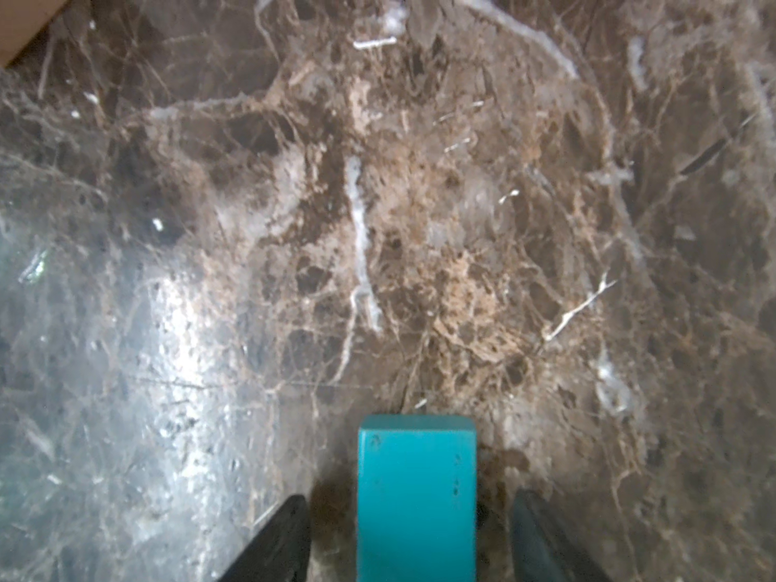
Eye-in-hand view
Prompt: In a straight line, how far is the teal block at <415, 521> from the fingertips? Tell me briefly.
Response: The distance from the fingertips to the teal block at <415, 521> is 0.9 centimeters.

